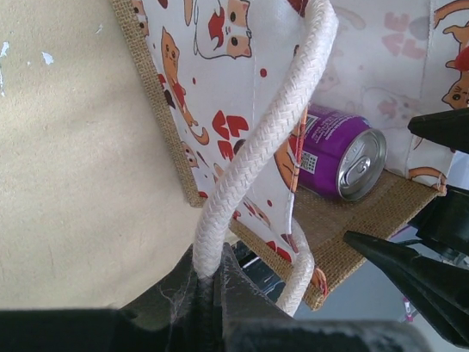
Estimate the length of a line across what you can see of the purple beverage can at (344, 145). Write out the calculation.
Actual size ≈ 6.0 cm
Endpoints: (337, 198), (349, 114)
Size in the image = √((349 − 337)² + (198 − 114)²) = 85 px
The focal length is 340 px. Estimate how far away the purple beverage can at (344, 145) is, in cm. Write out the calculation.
Depth = focal length × actual size / size in the image = 340 × 6.0 / 85 = 24.0 cm
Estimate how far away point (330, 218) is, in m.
0.24
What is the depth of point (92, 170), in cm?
24.7
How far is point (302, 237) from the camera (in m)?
0.17
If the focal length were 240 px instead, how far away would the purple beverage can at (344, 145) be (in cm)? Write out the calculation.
Depth = focal length × actual size / size in the image = 240 × 6.0 / 85 = 16.9 cm
